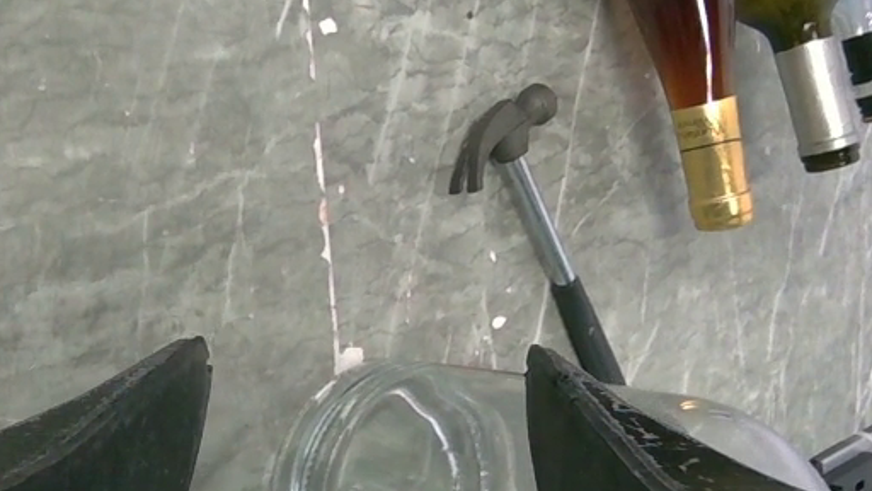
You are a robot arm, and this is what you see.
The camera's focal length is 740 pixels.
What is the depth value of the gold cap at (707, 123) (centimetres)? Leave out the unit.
34.2

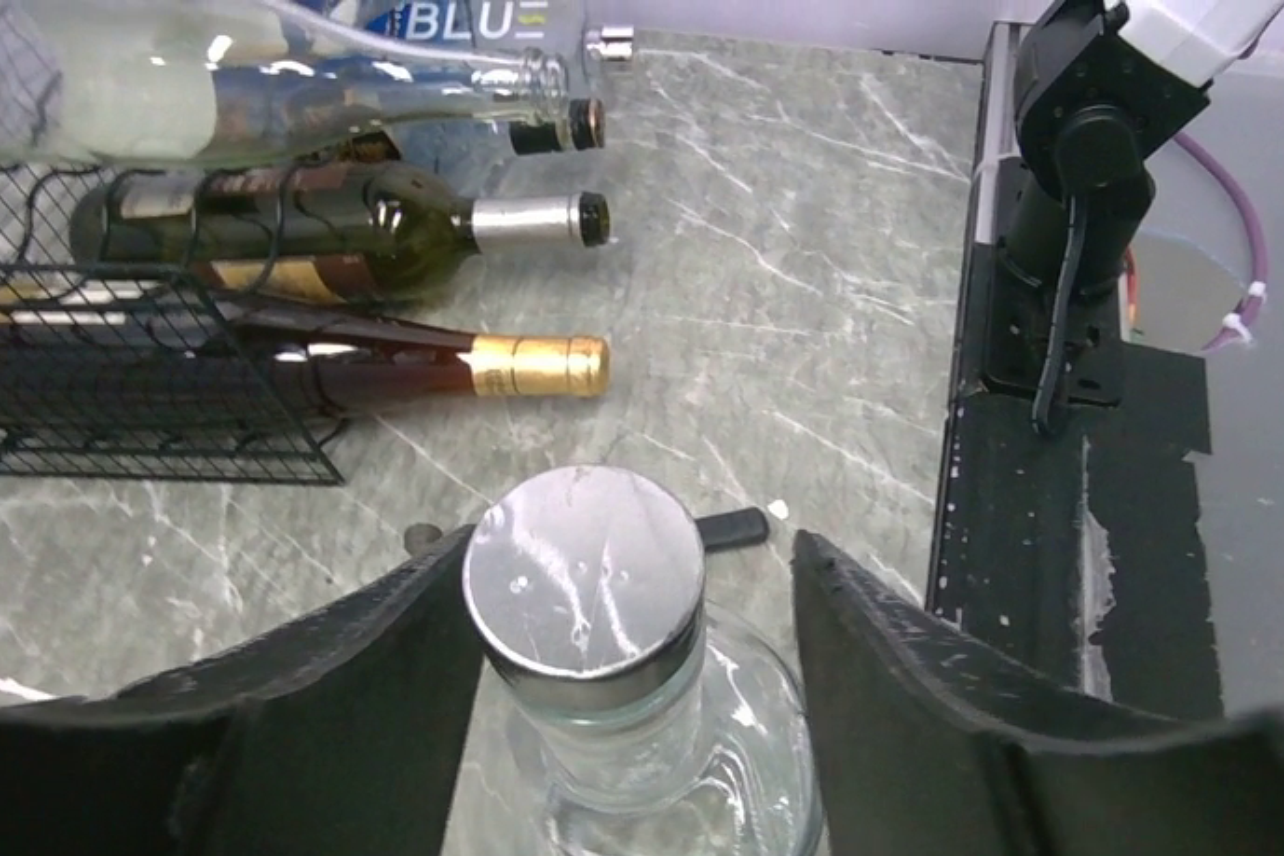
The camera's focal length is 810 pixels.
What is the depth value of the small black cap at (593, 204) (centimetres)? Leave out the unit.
41.9

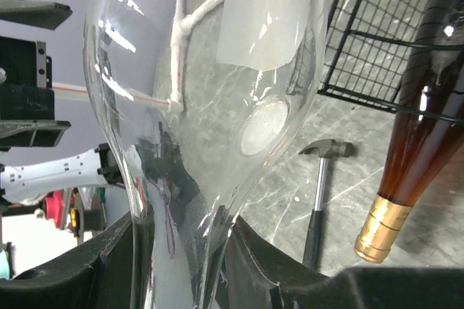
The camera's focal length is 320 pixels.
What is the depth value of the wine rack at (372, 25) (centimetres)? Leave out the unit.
34.3

